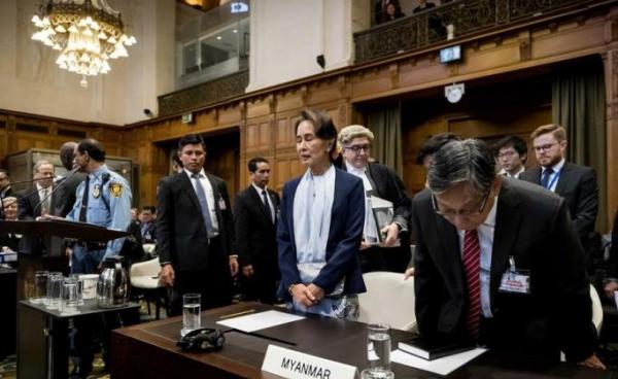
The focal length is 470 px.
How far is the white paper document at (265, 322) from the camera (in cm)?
151.3
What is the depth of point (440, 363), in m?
1.099
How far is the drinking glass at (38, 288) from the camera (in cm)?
217.4
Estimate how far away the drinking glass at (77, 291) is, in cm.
208.4
